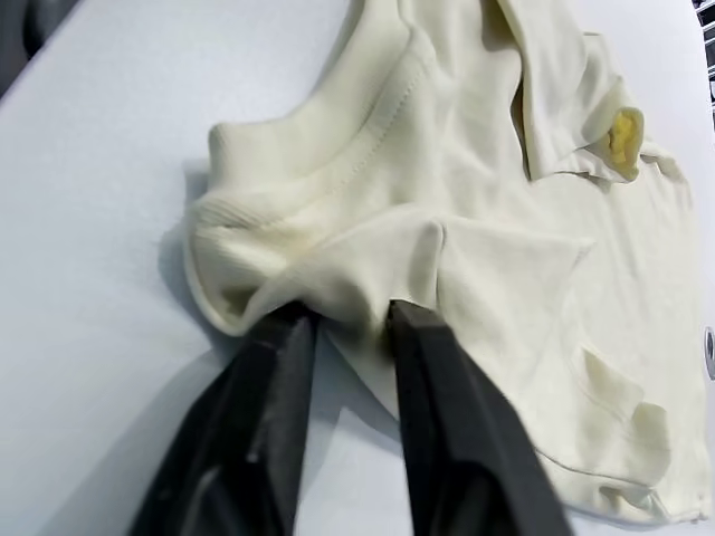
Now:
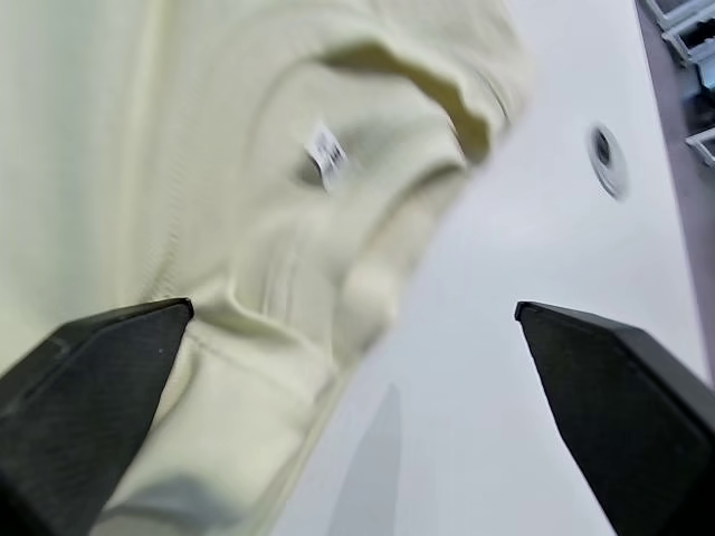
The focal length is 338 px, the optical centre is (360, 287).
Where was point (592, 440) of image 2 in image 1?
on the gripper
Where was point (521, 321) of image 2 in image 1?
on the gripper
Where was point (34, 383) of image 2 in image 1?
on the gripper
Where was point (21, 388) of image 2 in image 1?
on the gripper
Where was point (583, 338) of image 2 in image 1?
on the gripper
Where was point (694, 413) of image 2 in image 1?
on the gripper
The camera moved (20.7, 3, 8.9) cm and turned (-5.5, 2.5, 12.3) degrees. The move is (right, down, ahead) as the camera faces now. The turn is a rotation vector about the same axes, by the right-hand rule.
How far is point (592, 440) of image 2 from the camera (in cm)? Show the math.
In image 1: it moves with the camera, so can't triangulate
Depth ≈ 6.8 cm
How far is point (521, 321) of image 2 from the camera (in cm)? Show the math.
In image 1: it moves with the camera, so can't triangulate
Depth ≈ 9.9 cm
